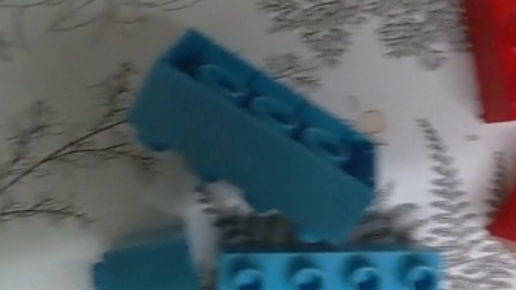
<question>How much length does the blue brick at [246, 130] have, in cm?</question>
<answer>6.2cm.</answer>
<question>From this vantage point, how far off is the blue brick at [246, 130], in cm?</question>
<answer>14.2cm.</answer>
